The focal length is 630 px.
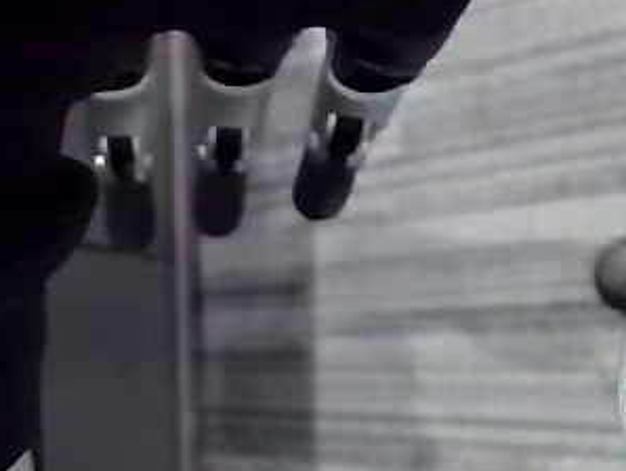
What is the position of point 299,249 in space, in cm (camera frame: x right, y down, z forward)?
(-1.5, 1.6, 70.4)

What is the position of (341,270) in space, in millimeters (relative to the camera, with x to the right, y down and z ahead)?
(30, 37, 681)

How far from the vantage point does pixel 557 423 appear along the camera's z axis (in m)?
0.576

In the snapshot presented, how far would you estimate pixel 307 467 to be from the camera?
67.3 cm

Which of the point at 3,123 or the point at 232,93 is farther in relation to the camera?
the point at 232,93

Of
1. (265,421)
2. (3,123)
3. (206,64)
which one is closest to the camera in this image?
(3,123)

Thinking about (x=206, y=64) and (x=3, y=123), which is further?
(x=206, y=64)

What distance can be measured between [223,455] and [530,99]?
0.485 meters

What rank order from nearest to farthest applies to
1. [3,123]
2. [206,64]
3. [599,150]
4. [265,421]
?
[3,123], [206,64], [599,150], [265,421]

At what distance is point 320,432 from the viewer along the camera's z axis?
26.43 inches

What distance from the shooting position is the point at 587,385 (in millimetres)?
569

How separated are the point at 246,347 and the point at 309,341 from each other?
3.20 inches

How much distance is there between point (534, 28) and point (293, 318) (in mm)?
350

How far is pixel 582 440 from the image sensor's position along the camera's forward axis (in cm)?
56.6

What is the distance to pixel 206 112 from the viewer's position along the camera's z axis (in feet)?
0.443

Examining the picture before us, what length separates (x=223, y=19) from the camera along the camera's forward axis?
7.5 centimetres

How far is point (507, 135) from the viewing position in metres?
0.622

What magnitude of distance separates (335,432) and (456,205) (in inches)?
10.21

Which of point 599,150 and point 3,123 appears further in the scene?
point 599,150

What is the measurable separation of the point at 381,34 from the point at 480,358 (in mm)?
554

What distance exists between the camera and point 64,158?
2.45 inches

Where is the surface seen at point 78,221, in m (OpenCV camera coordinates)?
(-0.024, -0.002, 0.063)

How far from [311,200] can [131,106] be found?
5.9cm
